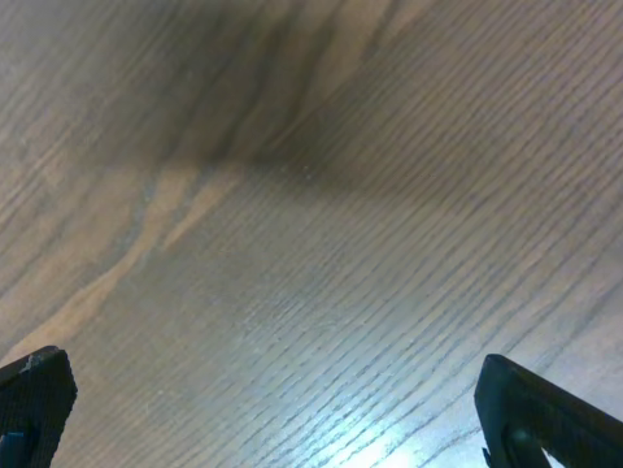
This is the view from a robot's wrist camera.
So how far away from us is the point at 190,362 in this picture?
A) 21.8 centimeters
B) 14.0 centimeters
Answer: A)
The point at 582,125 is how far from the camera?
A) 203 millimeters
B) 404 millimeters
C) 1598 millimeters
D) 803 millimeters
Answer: A)
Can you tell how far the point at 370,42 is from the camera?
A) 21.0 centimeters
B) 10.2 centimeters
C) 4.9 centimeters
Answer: A)
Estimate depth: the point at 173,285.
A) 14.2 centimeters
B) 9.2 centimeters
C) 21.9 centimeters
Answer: C)
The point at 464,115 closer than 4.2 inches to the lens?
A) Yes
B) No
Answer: B)
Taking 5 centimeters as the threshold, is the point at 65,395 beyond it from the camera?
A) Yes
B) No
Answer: A)
